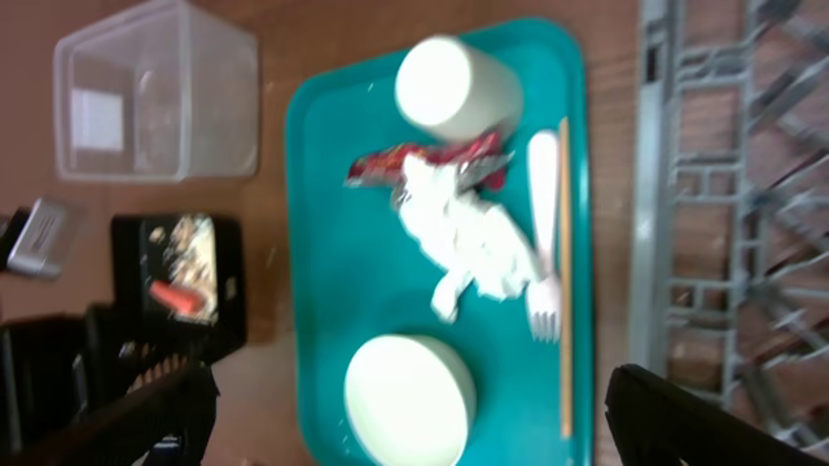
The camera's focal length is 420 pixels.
1. How far forward until the jaws are level with the white napkin @ column 470, row 238?
[1] 222 millimeters
[2] 777 millimeters
[3] 415 millimeters
[4] 1455 millimeters
[1] 222 millimeters
2. Horizontal alignment with the white napkin @ column 470, row 238 requires moving which way, left or right?
[1] right
[2] left
[1] right
